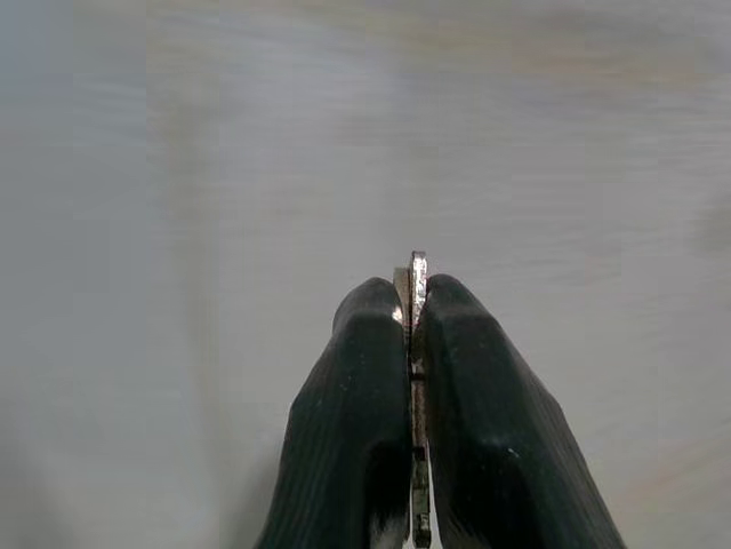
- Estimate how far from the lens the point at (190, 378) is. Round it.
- 0.24 meters
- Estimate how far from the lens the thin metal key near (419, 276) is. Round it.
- 0.09 meters
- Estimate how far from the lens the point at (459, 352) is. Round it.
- 0.07 meters
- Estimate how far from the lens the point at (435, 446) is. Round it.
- 0.07 meters
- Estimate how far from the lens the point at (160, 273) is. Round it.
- 0.20 meters
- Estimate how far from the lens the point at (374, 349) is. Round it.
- 0.07 meters
